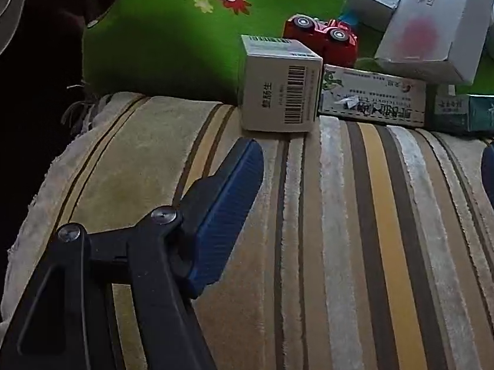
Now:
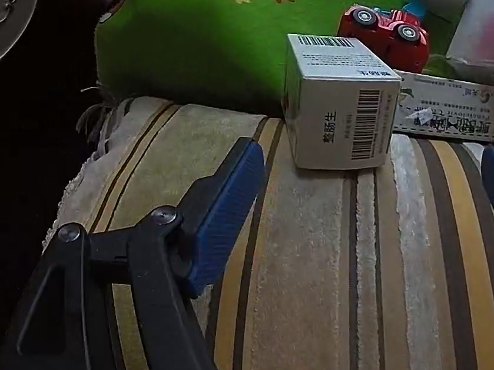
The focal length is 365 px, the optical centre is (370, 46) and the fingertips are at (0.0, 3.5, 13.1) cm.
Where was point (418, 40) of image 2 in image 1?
[348, 41]
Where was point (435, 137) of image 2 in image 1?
[362, 120]
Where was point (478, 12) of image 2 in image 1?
[401, 19]
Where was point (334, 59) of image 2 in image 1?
[274, 48]
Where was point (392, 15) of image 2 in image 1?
[328, 23]
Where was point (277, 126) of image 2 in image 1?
[229, 109]
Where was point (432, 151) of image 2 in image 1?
[357, 131]
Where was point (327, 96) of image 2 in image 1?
[264, 70]
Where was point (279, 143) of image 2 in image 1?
[230, 120]
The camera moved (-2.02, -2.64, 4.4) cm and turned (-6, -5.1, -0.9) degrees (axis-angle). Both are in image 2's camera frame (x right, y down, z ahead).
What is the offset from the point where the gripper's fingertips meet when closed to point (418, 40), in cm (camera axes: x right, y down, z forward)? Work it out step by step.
In image 1: (348, 41)
Lens distortion: small
With the camera's turn undone = (348, 41) rotated by (6, 5.1, 0.9) degrees = (381, 2)
Parallax in y = 2 − 40 = -38 px
Pixels from centre = 2 − 46 = -44 px
Depth = (focal length × move down − pixels from centre × move ahead) / parallax = (365 × (-2.64) − (-44) × 4.4) / (-38) = (-963.6 − (-193.6)) / (-38) = -770 / (-38) = 20.3 cm
Right of the camera = (x − centre x) × depth / focal length = (418 − 370) × 20.3 / 365 = 2.7 cm
Down from the camera = (y − centre y) × depth / focal length = (40 − 46) × 20.3 / 365 = -0.3 cm
Offset = (right, down, depth) − fingertips = (2.7, -0.3, 20.3) − (0.0, 3.5, 13.1) = (2.7, -3.8, 7.2) cm
Between the fingers? no
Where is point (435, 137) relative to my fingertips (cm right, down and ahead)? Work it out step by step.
In image 1: (362, 120)
Lens distortion: small
With the camera's turn undone = (362, 120) rotated by (6, 5.1, 0.9) degrees = (394, 81)
Parallax in y = 81 − 137 = -56 px
Pixels from centre = 81 − 46 = 35 px
Depth = (focal length × move down − pixels from centre × move ahead) / parallax = (365 × (-2.64) − 35 × 4.4) / (-56) = (-963.6 − 154) / (-56) = -1117.6 / (-56) = 20.0 cm
Right of the camera ≈ 3.7 cm
Down from the camera ≈ 5.2 cm
Offset = (right, down, depth) − fingertips = (3.7, 5.2, 20.0) − (0.0, 3.5, 13.1) = (3.7, 1.7, 6.9) cm
Between the fingers? no
